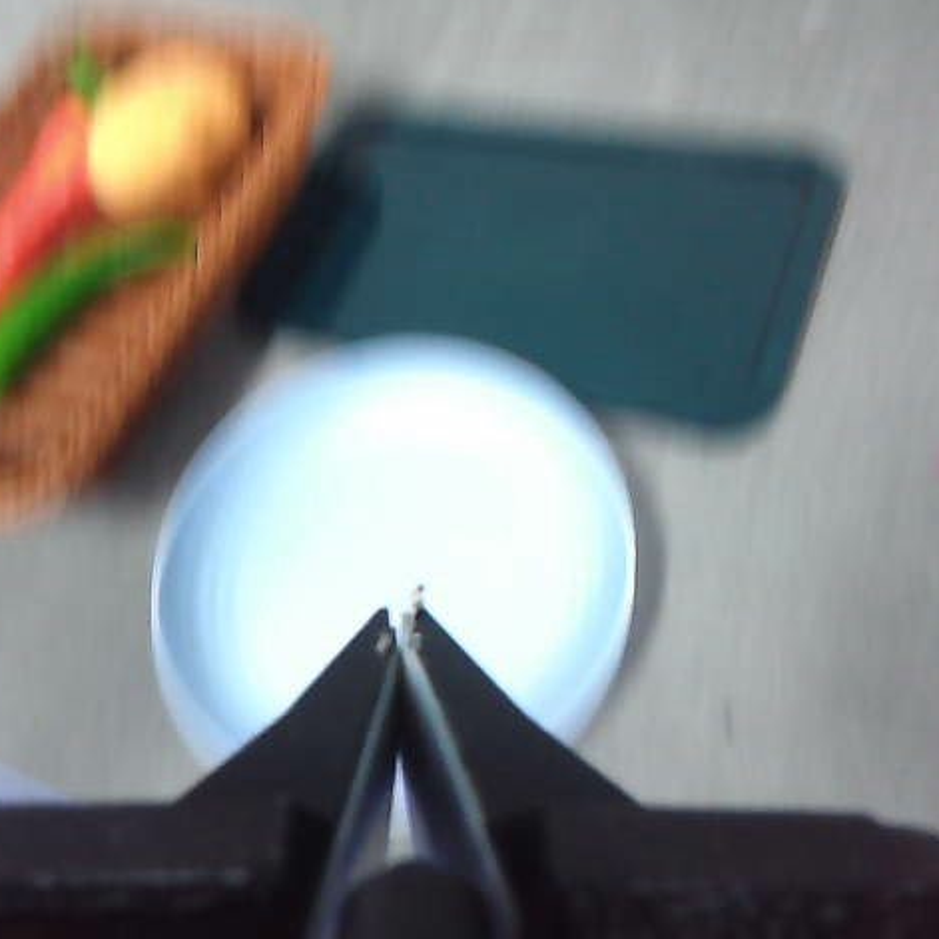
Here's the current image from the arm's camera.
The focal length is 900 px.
Along the tool axis, the pepper at column 46, row 312 sits beyond the tool tip by 34 cm.
The lateral offset of the pepper at column 46, row 312 from the gripper fingertips is 18 cm left.
